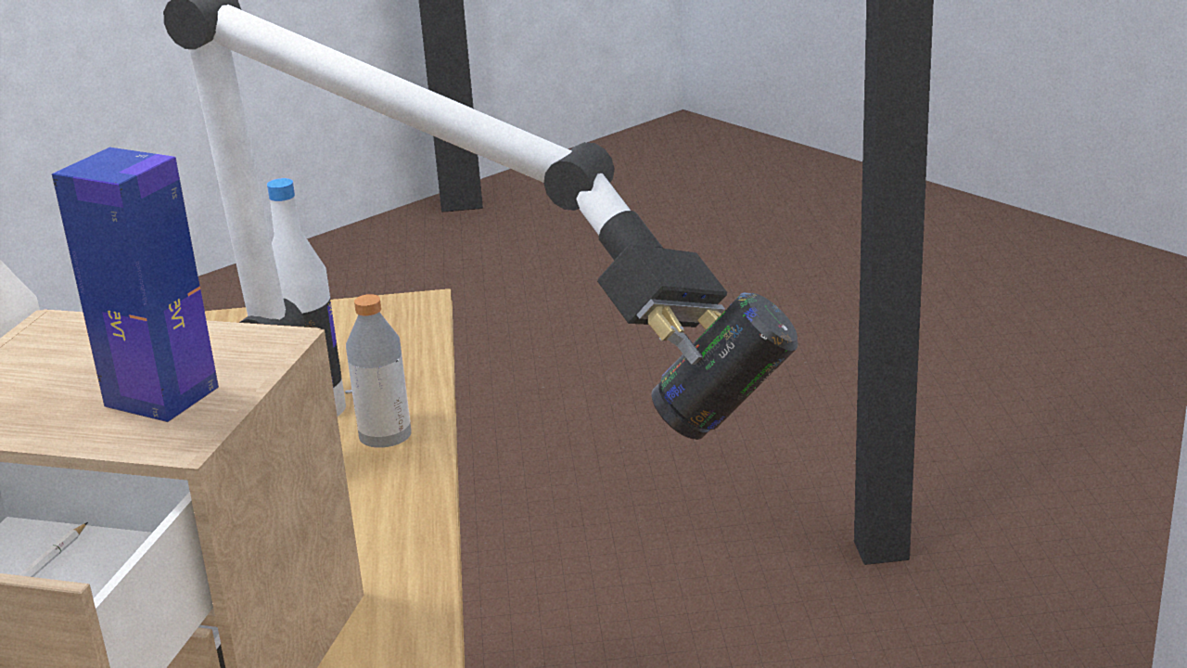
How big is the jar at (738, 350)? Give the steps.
Physical size ≈ 15.1 cm
Endpoints: (666, 423), (779, 310)
Size in the image = √((779 − 666)² + (423 − 310)²) = 160 px
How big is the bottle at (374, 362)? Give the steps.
Physical size ≈ 18.6 cm
Endpoints: (366, 295), (386, 446)
Size in the image = √((386 − 366)² + (446 − 295)²) = 152 px
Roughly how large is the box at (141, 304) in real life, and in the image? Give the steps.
Physical size ≈ 22.9 cm
Endpoints: (110, 147), (164, 420)
Size in the image = √((164 − 110)² + (420 − 147)²) = 278 px
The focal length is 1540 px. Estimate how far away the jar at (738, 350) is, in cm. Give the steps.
Distance from the camera = focal length × physical size ÷ size in the image = 1540 × 15.1 ÷ 160 = 145.3 cm
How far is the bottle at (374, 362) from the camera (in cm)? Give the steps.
Distance from the camera = focal length × physical size ÷ size in the image = 1540 × 18.6 ÷ 152 = 188.4 cm
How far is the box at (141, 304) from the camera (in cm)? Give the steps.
Distance from the camera = focal length × physical size ÷ size in the image = 1540 × 22.9 ÷ 278 = 126.9 cm
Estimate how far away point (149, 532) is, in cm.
139.9
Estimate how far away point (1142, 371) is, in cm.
368.6
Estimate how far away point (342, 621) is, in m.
1.515
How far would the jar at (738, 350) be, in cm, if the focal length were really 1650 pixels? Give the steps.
Distance from the camera = focal length × physical size ÷ size in the image = 1650 × 15.1 ÷ 160 = 155.7 cm
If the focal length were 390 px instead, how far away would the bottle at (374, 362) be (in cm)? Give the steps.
Distance from the camera = focal length × physical size ÷ size in the image = 390 × 18.6 ÷ 152 = 47.7 cm
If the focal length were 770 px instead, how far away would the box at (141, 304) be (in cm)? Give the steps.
Distance from the camera = focal length × physical size ÷ size in the image = 770 × 22.9 ÷ 278 = 63.4 cm
